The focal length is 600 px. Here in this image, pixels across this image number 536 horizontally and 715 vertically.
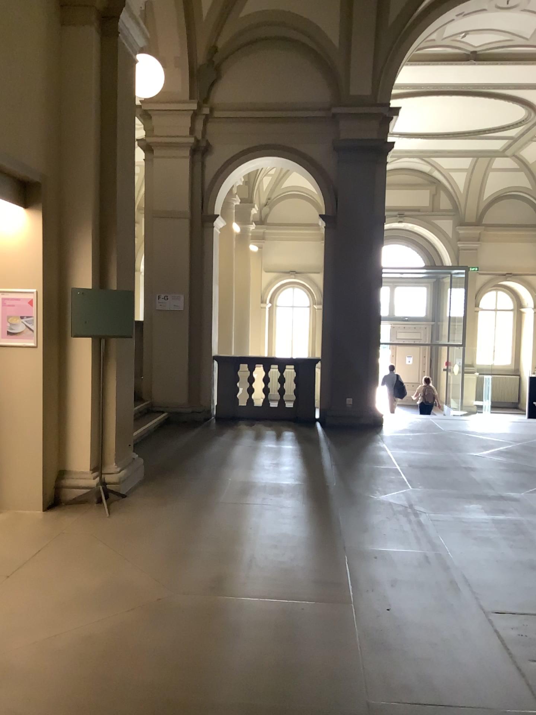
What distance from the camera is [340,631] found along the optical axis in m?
3.01

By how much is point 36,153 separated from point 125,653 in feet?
12.3

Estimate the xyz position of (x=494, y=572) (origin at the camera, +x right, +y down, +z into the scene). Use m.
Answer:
(1.43, 1.40, 3.75)

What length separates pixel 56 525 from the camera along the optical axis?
14.7 ft

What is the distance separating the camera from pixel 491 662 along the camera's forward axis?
278 centimetres

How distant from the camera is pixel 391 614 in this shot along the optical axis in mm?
3195

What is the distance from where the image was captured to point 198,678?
2.57m

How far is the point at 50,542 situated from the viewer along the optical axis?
13.5ft

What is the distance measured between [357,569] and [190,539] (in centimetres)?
121

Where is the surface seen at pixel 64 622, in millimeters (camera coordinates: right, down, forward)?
(-1032, 1390, 3029)

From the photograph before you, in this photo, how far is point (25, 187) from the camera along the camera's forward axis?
4621 millimetres

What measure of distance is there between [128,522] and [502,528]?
2.87 meters

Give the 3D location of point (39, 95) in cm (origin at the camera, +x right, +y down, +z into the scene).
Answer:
(-181, -202, 473)

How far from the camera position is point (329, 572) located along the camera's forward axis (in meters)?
3.71

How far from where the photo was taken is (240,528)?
4.47 metres
